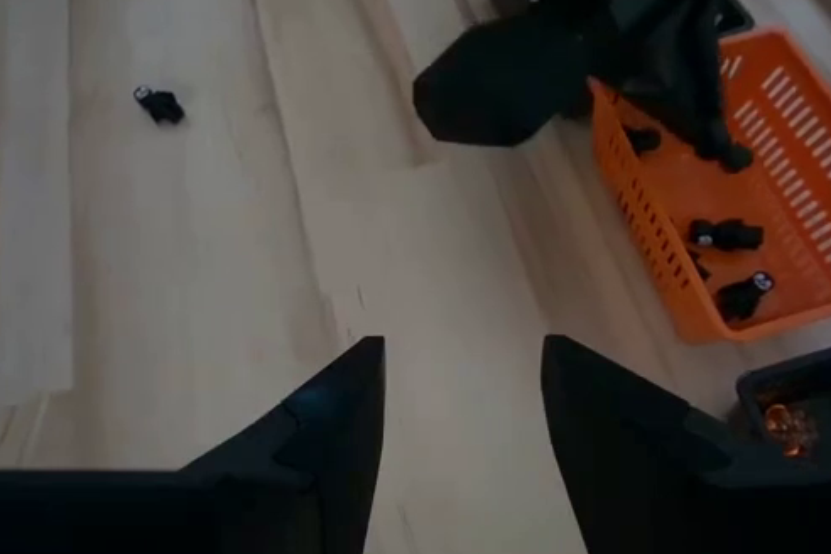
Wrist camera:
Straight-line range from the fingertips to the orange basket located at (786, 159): 289 mm.
